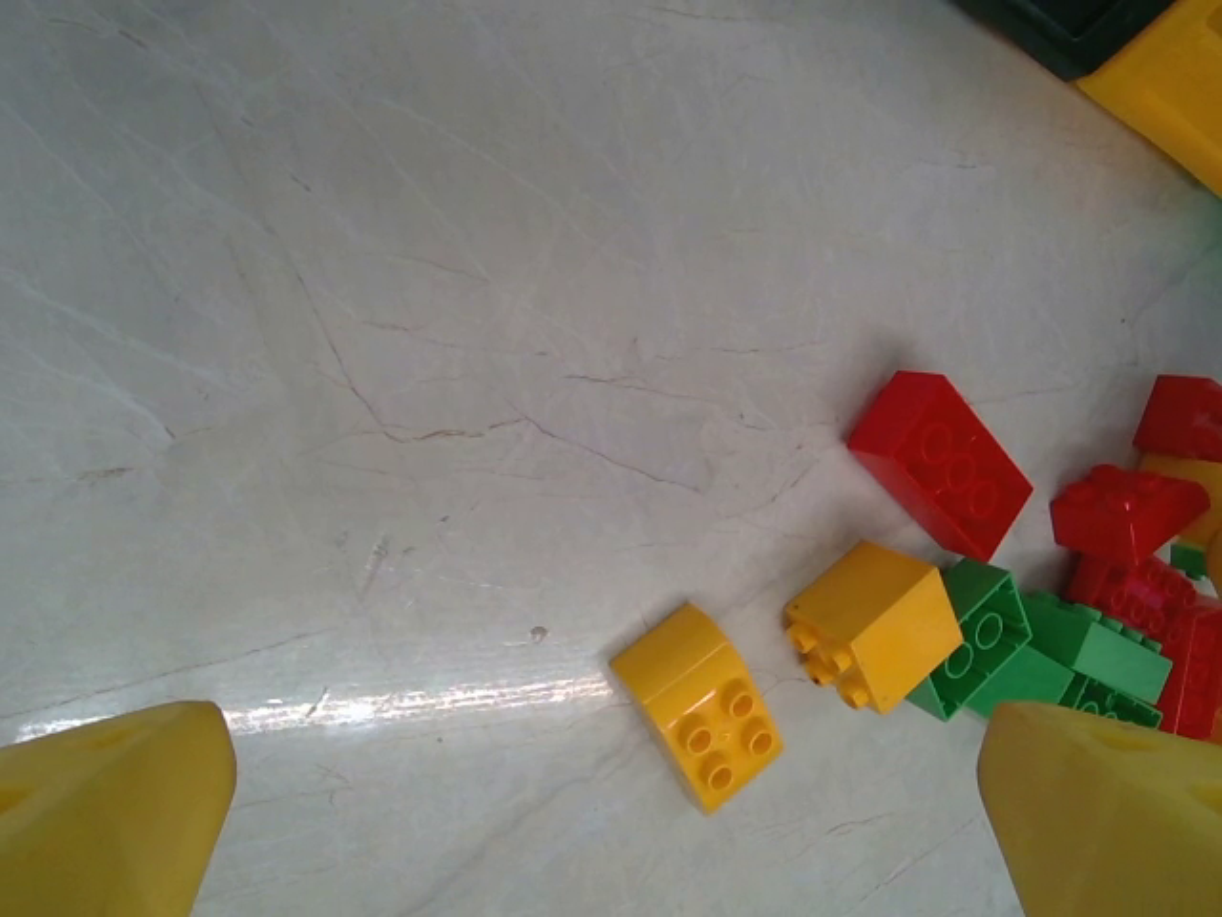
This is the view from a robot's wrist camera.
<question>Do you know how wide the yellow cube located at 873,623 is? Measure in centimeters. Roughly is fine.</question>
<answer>5 cm</answer>
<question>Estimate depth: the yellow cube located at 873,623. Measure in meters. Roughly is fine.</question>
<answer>0.22 m</answer>
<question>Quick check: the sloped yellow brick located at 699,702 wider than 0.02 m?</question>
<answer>yep</answer>
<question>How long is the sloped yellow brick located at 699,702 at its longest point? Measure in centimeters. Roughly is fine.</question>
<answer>6 cm</answer>
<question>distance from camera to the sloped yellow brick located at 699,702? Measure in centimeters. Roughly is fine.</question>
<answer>21 cm</answer>
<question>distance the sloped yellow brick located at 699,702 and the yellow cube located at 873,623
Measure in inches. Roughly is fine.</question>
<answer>2 in</answer>
